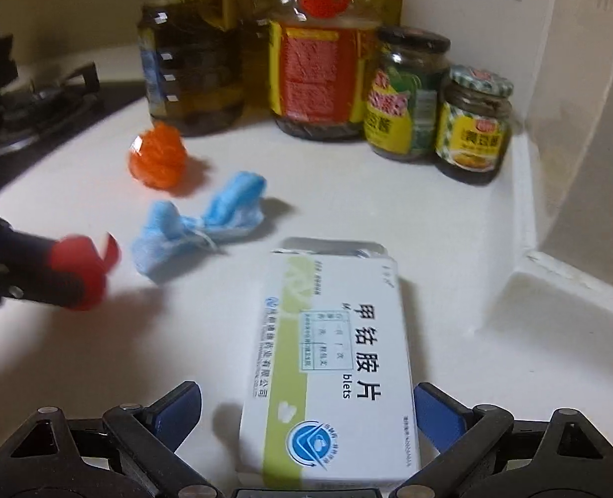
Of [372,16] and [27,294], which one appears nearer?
[27,294]

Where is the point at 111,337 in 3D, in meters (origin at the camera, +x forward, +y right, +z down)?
(0.187, -0.111, 0.047)

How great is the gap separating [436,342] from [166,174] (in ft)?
0.76

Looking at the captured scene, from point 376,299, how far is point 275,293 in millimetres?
47

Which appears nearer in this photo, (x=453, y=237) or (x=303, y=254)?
(x=303, y=254)

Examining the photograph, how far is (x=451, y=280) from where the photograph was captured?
0.743 ft

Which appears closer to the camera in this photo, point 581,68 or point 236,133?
point 581,68

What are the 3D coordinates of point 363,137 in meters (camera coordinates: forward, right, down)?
(0.379, 0.059, -0.118)

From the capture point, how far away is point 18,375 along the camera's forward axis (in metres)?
0.16

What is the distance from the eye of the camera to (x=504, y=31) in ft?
0.90

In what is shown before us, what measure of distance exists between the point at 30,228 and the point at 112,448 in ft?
0.93

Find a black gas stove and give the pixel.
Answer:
(8,108)

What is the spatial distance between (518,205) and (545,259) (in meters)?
0.05

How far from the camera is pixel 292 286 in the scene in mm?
162

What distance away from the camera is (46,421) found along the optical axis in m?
0.07

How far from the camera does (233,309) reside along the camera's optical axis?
205 millimetres

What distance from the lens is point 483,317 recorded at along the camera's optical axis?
0.627ft

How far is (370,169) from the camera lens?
0.33 meters
